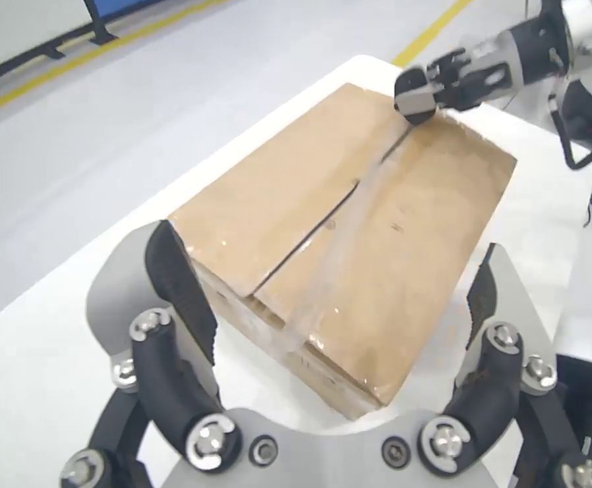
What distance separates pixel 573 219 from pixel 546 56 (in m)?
0.36

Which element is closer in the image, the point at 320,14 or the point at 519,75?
the point at 519,75

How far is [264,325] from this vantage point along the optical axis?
254mm

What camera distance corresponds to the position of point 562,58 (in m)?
0.23

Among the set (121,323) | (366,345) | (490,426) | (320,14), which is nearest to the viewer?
(490,426)

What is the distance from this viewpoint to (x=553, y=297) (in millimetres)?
401

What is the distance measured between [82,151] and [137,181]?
1.134 feet

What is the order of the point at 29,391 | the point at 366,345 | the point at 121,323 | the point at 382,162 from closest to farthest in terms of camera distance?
the point at 121,323 → the point at 366,345 → the point at 382,162 → the point at 29,391

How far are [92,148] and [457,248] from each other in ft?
5.46

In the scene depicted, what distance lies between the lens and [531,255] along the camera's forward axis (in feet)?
1.43

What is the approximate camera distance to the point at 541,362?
0.250 feet

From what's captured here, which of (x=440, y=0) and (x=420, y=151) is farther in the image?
(x=440, y=0)

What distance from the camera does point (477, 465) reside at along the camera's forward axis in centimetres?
5.5

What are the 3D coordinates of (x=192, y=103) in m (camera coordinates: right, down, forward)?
(-0.536, -0.729, 1.635)

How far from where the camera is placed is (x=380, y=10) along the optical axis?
2209 millimetres

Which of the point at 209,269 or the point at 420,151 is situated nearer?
the point at 209,269

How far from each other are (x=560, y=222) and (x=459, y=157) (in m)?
0.31

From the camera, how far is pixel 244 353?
38.6 centimetres

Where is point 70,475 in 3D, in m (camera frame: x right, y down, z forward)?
(-0.049, 0.050, 0.071)

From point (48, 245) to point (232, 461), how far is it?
56.45 inches

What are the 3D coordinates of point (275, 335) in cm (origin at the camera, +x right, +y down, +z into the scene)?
(-1.5, 7.2, 25.4)

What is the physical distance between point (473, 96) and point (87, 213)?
139.7 centimetres

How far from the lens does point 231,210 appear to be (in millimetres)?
279
